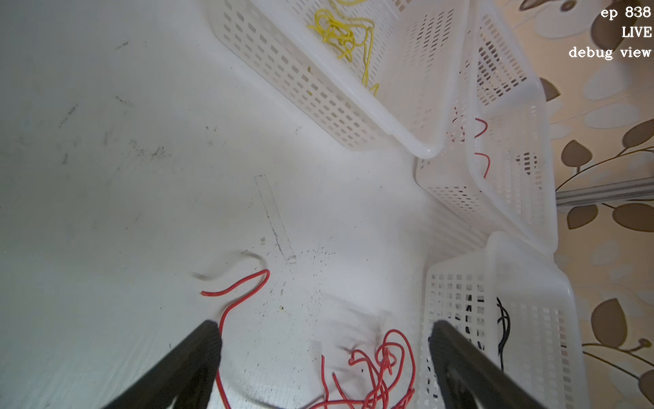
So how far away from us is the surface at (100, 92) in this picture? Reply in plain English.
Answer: Roughly 17.3 centimeters from the viewpoint.
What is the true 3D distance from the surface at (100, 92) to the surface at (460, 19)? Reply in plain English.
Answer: roughly 39.4 centimeters
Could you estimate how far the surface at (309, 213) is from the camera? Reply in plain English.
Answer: 25.1 centimeters from the camera.
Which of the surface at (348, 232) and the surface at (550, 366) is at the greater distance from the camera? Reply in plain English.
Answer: the surface at (550, 366)
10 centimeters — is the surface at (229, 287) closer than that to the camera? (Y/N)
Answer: N
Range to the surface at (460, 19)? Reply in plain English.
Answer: About 29.5 centimeters.
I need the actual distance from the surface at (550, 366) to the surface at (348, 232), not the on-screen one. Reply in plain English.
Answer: Roughly 36.9 centimeters.
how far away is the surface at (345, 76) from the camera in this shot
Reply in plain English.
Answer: Around 16.5 centimeters.
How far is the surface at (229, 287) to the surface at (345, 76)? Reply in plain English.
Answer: roughly 18.5 centimeters
